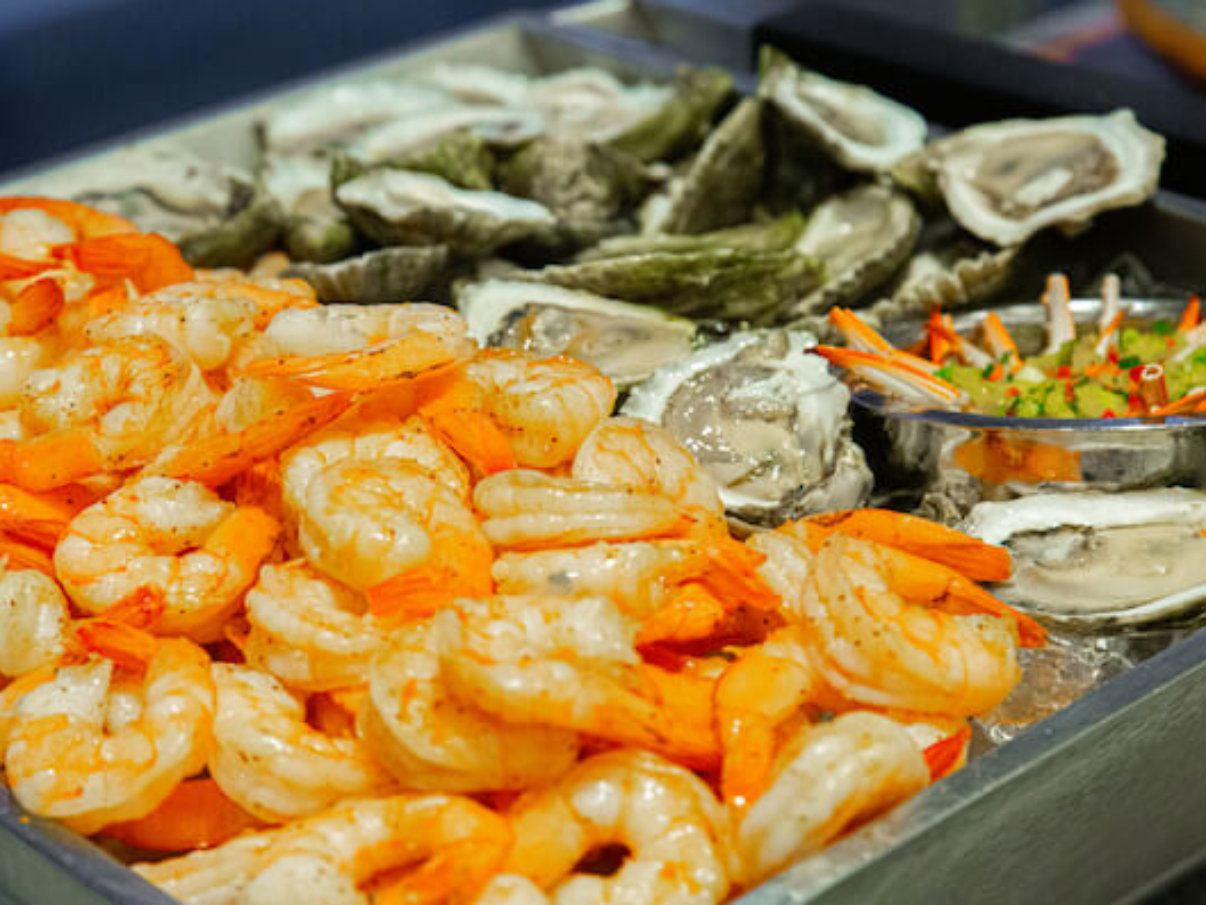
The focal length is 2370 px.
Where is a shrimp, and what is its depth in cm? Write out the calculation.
Pixel: (568, 673)
Endpoints: (434, 618), (712, 730)
Size in pixels = sqrt((712 - 434)^2 + (730 - 618)^2) = 300 px
Real size ≈ 6.5 cm
Depth = focal length * real size / size in pixels = 2370 * 6.5 / 300 = 51.4 cm
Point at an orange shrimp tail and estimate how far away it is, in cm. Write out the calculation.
Pixel: (919, 541)
Endpoints: (812, 516), (1011, 566)
Size in pixels = sqrt((1011 - 812)^2 + (566 - 516)^2) = 205 px
Real size ≈ 5.1 cm
Depth = focal length * real size / size in pixels = 2370 * 5.1 / 205 = 59.0 cm
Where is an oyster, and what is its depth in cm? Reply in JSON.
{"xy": [1129, 552], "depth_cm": 64.0}
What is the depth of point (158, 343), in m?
0.63
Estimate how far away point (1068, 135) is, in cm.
82.8
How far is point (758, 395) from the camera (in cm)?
67.9
